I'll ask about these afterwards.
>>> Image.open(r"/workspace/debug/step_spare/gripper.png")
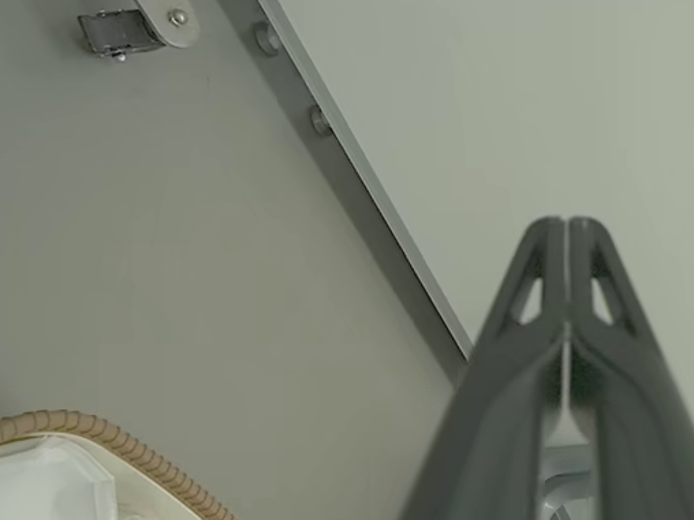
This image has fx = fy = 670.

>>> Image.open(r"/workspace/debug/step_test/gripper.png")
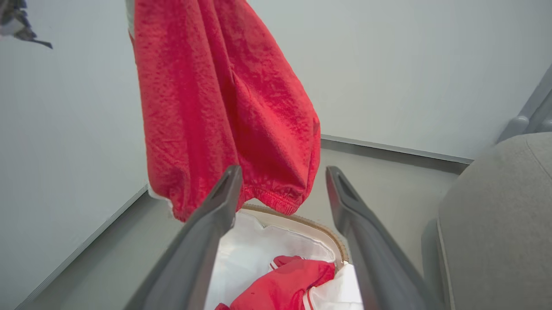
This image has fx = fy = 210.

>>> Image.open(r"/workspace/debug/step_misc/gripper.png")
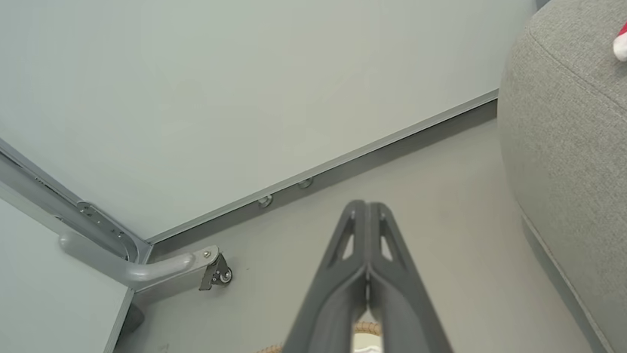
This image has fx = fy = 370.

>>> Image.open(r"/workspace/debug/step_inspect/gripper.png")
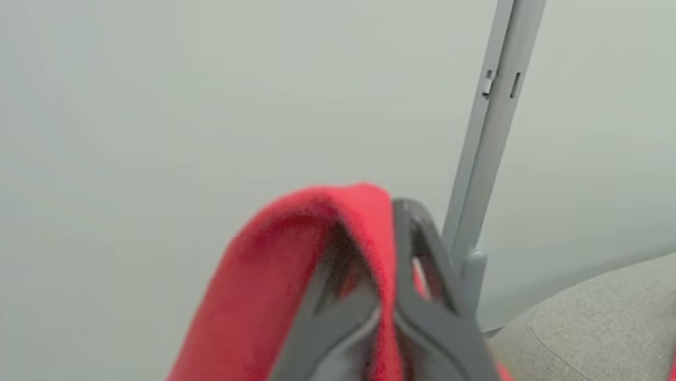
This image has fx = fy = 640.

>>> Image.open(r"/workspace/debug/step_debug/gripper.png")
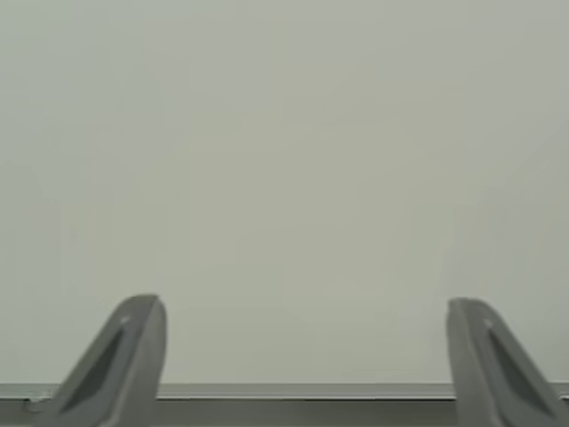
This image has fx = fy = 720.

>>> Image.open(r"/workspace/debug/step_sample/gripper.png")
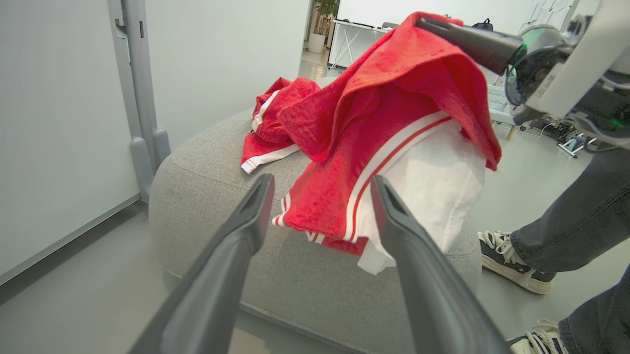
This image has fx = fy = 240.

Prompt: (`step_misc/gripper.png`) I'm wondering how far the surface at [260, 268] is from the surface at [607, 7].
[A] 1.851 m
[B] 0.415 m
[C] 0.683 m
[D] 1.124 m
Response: C

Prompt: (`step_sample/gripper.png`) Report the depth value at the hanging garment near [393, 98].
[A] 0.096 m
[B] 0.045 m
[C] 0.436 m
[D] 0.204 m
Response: D

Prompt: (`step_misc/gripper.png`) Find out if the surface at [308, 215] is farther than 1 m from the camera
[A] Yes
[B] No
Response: B

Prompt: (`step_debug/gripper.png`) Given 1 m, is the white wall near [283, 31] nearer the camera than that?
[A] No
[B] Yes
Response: B

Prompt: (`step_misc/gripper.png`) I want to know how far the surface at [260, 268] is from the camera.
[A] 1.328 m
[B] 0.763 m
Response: B

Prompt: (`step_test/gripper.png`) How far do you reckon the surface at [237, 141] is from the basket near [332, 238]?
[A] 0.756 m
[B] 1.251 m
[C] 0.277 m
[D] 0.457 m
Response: C

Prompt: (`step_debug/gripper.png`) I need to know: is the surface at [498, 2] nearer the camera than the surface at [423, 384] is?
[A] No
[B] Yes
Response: B

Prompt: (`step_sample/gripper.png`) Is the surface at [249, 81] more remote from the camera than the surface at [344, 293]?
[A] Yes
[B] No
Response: A

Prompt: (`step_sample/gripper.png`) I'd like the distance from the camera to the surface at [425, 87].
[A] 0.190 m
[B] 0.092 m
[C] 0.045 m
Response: A

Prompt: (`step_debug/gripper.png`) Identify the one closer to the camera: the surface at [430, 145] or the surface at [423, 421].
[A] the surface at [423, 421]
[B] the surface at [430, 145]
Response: B

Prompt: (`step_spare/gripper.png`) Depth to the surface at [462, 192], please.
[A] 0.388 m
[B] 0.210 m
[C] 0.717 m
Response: C

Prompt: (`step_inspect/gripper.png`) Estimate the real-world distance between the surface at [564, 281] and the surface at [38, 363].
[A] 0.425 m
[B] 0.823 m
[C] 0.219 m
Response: B

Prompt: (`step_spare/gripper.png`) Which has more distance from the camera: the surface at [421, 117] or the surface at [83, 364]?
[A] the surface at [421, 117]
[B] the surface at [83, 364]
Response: A

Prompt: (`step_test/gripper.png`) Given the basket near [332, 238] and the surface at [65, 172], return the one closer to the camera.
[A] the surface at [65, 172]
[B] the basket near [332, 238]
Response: B

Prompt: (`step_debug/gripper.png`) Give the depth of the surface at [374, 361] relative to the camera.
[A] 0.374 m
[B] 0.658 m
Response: B

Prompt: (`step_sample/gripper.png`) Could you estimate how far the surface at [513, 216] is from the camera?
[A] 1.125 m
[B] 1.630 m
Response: A

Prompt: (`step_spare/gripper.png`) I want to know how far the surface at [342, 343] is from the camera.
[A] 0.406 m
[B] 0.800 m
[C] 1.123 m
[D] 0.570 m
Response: B

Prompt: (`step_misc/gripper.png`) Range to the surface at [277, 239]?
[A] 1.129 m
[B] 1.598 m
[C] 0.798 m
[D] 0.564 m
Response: C

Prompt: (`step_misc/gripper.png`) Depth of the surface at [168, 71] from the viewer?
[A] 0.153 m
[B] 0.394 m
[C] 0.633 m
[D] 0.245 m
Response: C

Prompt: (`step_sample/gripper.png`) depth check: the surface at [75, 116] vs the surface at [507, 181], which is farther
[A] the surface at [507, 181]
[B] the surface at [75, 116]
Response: A

